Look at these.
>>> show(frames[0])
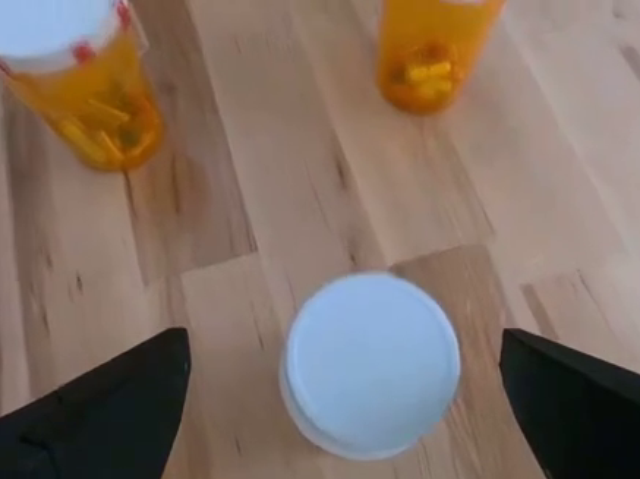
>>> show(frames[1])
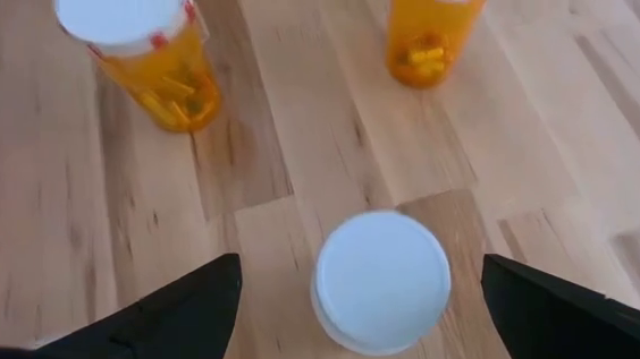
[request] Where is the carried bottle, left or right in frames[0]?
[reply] Right.
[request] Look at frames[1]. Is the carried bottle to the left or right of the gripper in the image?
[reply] Right.
